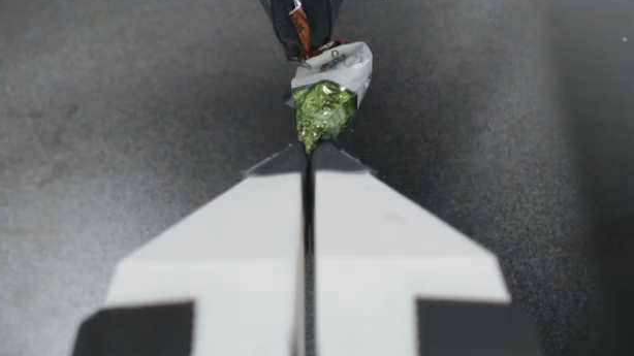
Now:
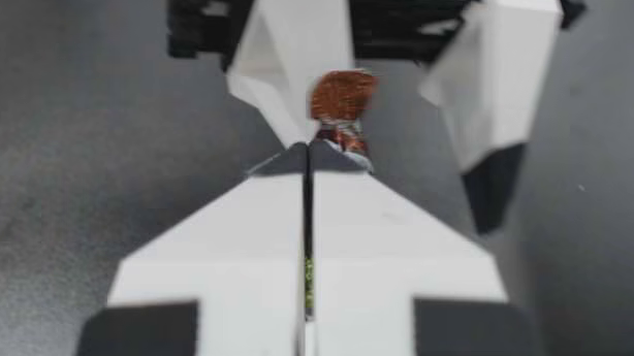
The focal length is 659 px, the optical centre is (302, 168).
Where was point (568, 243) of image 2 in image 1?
[608, 101]
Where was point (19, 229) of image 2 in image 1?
[67, 137]
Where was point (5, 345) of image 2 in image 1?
[75, 247]
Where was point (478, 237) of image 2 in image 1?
[516, 104]
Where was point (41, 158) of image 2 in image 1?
[75, 62]
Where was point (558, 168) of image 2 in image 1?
[598, 22]
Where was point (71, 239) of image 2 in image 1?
[118, 142]
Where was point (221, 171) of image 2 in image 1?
[253, 59]
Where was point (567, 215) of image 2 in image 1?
[607, 72]
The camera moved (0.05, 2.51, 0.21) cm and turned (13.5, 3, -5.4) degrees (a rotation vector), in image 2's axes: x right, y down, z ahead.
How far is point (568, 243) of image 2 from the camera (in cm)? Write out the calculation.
Same point in image 1: (608, 101)
Lens distortion: small
With the camera's turn undone = (608, 101) rotated by (-13.5, -3, 5.4) degrees = (567, 284)
Shift in y = 284 − 243 = 41 px
Pixels from centre = 284 − 168 = 116 px
Depth = (focal length × move down − pixels from centre × move ahead) / shift = (659 × 2.51 − 116 × 0.21) / 41 = (1654.09 − 24.36) / 41 = 1629.73 / 41 = 39.7 cm
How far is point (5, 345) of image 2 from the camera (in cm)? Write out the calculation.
Same point in image 1: (75, 247)
Lens distortion: small
With the camera's turn undone = (75, 247) rotated by (-13.5, -3, 5.4) degrees = (7, 390)
Shift in y = 390 − 345 = 45 px
Pixels from centre = 390 − 168 = 222 px
Depth = (focal length × move down − pixels from centre × move ahead) / shift = (659 × 2.51 − 222 × 0.21) / 45 = (1654.09 − 46.62) / 45 = 1607.47 / 45 = 35.7 cm
